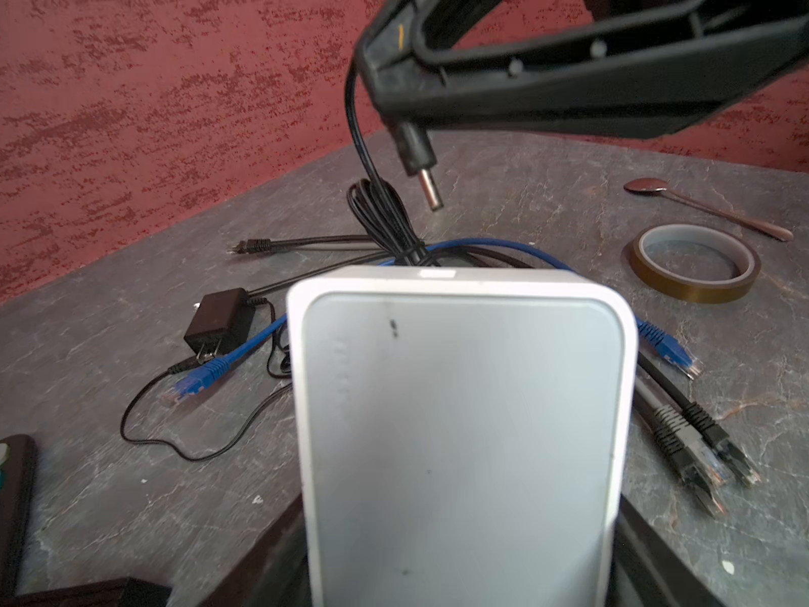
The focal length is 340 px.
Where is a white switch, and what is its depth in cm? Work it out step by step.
Location: (459, 421)
Opposite edges: (297, 436), (627, 436)
Apparent size = 627 - 297 = 330 px
True size ≈ 6.6 cm
Distance from the camera = focal length · true size / apparent size = 340 · 6.6 / 330 = 6.8 cm
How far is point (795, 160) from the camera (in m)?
0.445
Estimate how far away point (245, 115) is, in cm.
51.3
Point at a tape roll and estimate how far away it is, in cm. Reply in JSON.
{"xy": [693, 267], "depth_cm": 29.9}
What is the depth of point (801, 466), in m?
0.180
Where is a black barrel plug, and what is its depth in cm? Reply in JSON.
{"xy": [418, 163], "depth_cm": 8.1}
